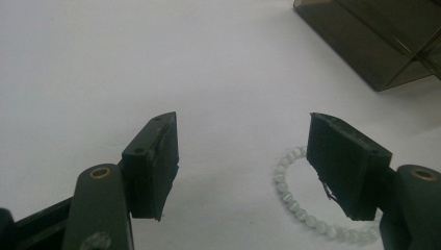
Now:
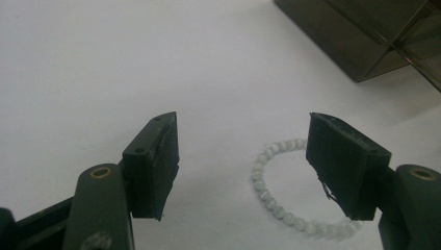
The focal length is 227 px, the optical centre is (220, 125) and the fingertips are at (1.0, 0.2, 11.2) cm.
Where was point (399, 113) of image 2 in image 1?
[421, 123]
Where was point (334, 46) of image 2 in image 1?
[354, 55]
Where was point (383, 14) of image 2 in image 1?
[407, 24]
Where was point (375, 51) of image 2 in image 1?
[398, 61]
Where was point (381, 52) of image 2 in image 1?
[403, 62]
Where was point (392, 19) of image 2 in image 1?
[417, 30]
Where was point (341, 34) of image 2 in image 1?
[363, 44]
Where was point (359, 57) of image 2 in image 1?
[380, 67]
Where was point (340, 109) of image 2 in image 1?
[360, 118]
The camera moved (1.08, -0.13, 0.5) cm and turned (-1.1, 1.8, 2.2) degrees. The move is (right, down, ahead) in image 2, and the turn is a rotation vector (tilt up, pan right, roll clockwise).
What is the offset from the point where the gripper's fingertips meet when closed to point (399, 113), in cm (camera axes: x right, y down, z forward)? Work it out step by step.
Same point in image 1: (421, 123)
Lens distortion: small
With the camera's turn undone = (421, 123) rotated by (1.1, -1.8, -2.2) degrees = (408, 111)
Shift in x = 408 - 399 = 9 px, too small to triangulate
Estimated depth: about 17.3 cm
Right of the camera: about 13.9 cm
Down from the camera: about -0.9 cm
From the fingertips = (right, down, depth) - fingertips = (13.9, -0.9, 17.3) - (1.0, 0.2, 11.2) = (12.9, -1.1, 6.1) cm
Between the fingers? no
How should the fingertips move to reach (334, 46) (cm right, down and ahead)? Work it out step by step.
Same point in image 1: (354, 55)
Lens distortion: small
With the camera's turn undone = (354, 55) rotated by (1.1, -1.8, -2.2) degrees = (343, 47)
Shift in x = 343 - 334 = 9 px, too small to triangulate
Estimated depth: about 19.3 cm
Right of the camera = (x - centre x) * depth / focal length = (334 - 220) * 19.3 / 227 = 9.7 cm
Down from the camera = (y - centre y) * depth / focal length = (46 - 125) * 19.3 / 227 = -6.7 cm
From the fingertips = (right, down, depth) - fingertips = (9.7, -6.7, 19.3) - (1.0, 0.2, 11.2) = (8.7, -6.9, 8.1) cm
Between the fingers? no
